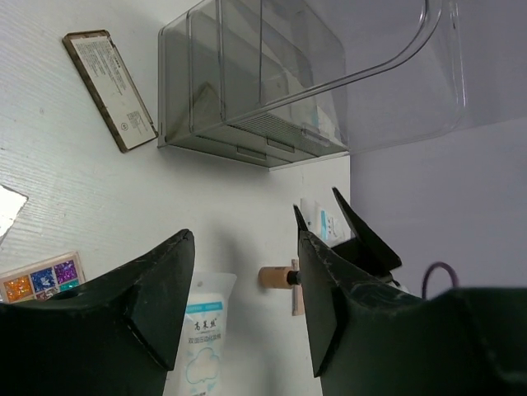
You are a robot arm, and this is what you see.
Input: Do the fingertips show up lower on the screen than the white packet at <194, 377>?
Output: No
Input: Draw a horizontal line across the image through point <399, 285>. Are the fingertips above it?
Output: Yes
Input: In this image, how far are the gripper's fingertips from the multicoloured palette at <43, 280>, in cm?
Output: About 23.5 centimeters
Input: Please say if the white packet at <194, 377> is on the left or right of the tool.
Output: Left
